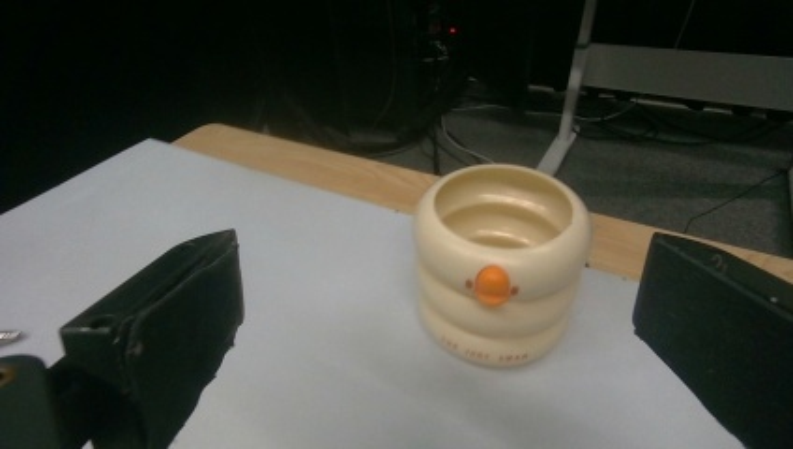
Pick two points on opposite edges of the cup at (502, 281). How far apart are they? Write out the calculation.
Real size ~ 12.6 cm
Edge pixels: (502, 165), (502, 365)
Size in the image = 365 - 165 = 200 px
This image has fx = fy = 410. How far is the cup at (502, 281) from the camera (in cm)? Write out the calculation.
Distance from the camera = focal length * real size / size in the image = 410 * 12.6 / 200 = 25.8 cm
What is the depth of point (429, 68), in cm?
169.4
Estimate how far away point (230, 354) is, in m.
0.284
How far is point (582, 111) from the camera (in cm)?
183.2
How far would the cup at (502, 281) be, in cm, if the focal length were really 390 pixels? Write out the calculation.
Distance from the camera = focal length * real size / size in the image = 390 * 12.6 / 200 = 24.6 cm
